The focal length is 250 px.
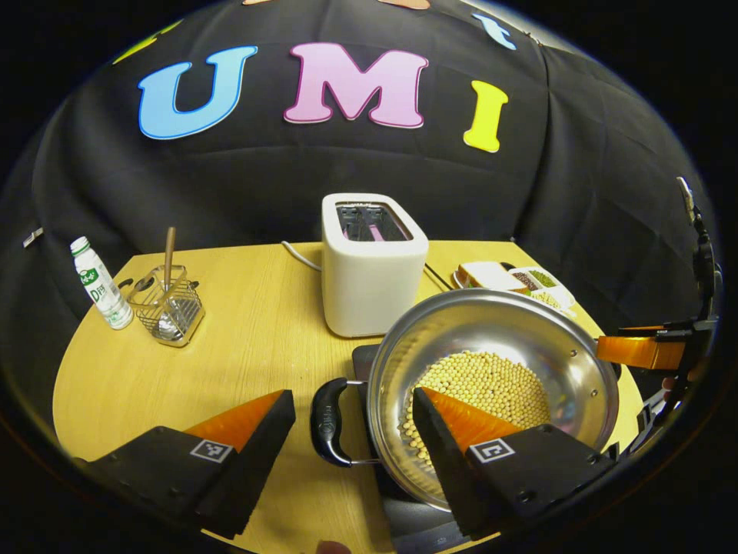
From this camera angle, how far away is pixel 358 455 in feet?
0.68

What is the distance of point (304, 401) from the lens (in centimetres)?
26.8

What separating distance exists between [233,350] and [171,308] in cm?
11.9

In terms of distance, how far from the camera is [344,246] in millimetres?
265

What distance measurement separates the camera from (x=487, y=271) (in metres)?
0.42

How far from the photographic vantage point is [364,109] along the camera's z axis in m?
0.50

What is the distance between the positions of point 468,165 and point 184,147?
826 millimetres

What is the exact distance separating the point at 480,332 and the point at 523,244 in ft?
2.87

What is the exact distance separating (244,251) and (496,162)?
2.737ft

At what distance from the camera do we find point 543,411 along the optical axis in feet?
0.61

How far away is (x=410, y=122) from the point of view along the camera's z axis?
0.54 m

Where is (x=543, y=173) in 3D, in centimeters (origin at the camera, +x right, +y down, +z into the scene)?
(69.1, -46.5, 71.3)

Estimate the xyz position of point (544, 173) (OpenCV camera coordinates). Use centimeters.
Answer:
(69.3, -46.3, 70.6)

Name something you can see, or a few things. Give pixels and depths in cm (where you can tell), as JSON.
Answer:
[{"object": "black induction cooktop", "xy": [365, 358]}, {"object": "small bottle", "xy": [100, 285]}, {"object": "wire basket", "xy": [169, 308]}, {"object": "steel pot", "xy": [515, 331], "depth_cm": 24.9}, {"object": "white toaster", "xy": [373, 265], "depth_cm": 27.4}]

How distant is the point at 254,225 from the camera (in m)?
0.64

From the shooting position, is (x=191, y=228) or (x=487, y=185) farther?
(x=487, y=185)

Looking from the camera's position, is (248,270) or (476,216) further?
(476,216)

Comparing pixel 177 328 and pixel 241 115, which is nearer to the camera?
pixel 177 328
